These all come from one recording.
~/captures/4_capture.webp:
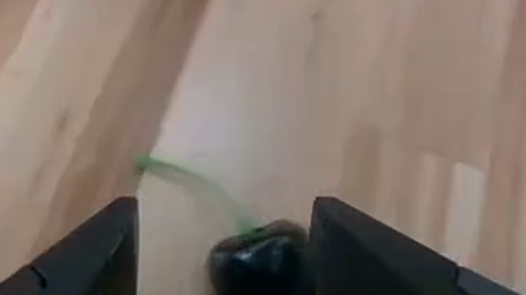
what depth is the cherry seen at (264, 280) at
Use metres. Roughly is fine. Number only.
0.12
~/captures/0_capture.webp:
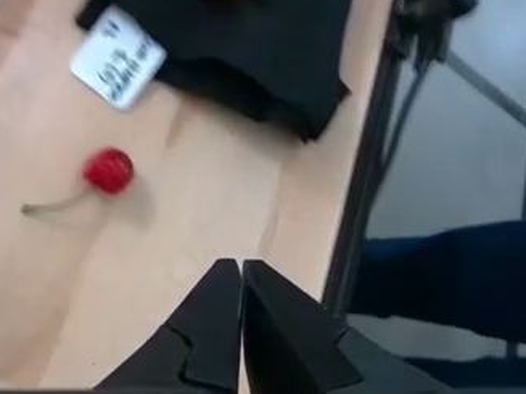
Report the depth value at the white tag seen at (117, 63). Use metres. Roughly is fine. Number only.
0.26
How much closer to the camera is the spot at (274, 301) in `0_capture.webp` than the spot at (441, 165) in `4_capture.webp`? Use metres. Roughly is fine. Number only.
0.07
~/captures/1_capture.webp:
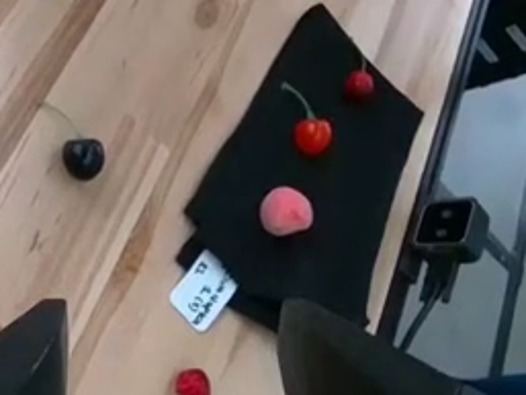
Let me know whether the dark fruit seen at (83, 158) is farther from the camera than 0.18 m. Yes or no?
yes
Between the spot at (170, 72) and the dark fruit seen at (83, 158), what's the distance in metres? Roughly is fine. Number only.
0.11
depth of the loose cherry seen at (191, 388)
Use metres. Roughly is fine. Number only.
0.40
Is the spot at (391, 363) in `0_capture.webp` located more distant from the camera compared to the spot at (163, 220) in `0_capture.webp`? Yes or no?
no
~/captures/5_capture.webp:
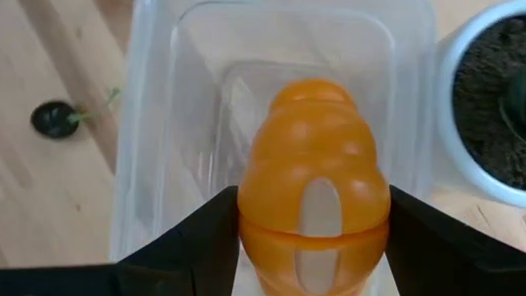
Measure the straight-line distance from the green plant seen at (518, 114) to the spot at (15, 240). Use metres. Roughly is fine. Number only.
0.29
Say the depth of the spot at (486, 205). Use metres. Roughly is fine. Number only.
0.21
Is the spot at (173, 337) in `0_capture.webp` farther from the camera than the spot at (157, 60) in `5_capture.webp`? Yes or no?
no
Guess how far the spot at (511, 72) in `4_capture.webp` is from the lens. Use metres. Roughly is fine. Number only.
0.17
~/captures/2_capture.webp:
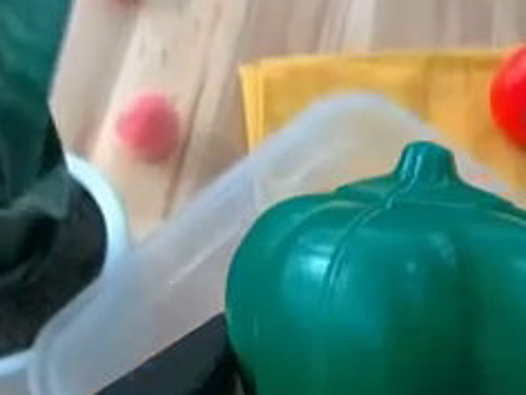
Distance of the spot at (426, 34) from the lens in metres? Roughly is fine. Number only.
0.43
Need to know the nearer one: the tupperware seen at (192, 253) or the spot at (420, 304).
spot at (420, 304)
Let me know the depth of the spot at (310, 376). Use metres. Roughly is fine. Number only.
0.08
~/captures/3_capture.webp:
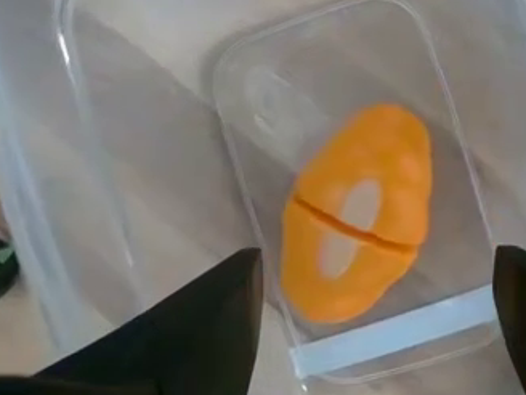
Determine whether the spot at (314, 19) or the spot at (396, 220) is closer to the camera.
spot at (396, 220)
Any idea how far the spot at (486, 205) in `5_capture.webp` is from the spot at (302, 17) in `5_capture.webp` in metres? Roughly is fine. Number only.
0.17
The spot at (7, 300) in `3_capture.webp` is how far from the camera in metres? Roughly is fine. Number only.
0.21
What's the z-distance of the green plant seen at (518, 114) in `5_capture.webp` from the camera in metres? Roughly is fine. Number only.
0.12
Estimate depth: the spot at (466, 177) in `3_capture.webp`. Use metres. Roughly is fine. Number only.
0.17
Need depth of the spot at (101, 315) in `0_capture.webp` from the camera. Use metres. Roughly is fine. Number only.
0.24
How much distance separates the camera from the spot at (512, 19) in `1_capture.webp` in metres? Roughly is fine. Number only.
0.92
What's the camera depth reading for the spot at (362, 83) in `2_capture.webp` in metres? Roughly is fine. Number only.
0.40
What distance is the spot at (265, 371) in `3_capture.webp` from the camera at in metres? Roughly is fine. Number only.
0.19
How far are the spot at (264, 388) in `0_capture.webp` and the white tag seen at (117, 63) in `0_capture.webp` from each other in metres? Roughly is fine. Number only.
0.22
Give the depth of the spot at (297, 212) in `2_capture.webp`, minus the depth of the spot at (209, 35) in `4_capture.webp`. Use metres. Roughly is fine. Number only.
-0.07
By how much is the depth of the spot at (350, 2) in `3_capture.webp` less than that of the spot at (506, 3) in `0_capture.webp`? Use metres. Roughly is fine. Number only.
2.03
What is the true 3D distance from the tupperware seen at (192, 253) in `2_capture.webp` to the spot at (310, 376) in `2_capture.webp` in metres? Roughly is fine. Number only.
0.21
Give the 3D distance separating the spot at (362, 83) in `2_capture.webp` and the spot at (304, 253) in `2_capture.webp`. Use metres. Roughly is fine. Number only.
0.33
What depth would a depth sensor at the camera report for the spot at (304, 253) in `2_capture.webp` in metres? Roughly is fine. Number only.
0.08
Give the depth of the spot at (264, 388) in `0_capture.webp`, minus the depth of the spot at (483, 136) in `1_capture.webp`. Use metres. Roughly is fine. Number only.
-2.45
